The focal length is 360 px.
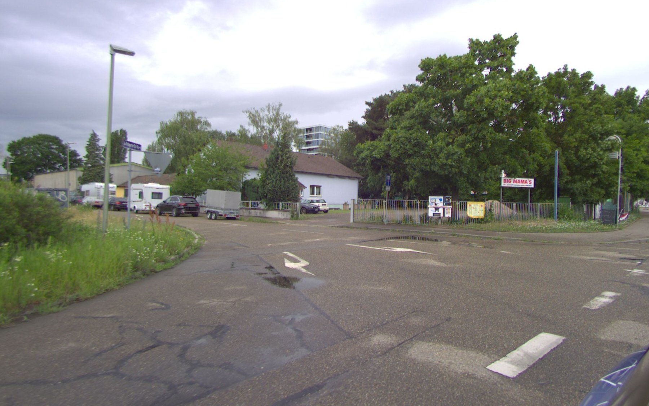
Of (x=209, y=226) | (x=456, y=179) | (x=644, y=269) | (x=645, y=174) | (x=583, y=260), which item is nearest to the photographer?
(x=644, y=269)

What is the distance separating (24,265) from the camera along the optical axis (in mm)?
5459

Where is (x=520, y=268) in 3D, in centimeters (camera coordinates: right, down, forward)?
(442, 142, 807)

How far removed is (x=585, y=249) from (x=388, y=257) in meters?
6.94

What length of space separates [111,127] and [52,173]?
8552 cm

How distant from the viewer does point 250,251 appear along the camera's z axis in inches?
417

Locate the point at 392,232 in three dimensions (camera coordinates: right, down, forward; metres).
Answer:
(3.18, 1.32, 16.84)

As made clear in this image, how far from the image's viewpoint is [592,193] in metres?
21.1

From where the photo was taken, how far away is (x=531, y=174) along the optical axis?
829 inches

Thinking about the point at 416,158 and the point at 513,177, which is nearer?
the point at 416,158

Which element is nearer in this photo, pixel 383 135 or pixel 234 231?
pixel 234 231

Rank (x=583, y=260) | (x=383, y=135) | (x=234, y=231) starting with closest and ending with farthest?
(x=583, y=260)
(x=234, y=231)
(x=383, y=135)

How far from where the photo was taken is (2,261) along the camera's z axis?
17.8 feet

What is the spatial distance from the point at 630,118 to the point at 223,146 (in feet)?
129

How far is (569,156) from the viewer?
2165 cm

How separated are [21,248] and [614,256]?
45.0 feet

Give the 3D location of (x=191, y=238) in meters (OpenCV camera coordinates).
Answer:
(-5.06, 1.31, 13.66)

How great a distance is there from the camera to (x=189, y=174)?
111 feet

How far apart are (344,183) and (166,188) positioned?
23.7m

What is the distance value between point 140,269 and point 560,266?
30.7 ft

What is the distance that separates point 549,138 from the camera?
71.5 ft

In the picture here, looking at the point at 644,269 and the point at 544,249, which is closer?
the point at 644,269

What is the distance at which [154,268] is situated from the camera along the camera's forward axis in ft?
25.6
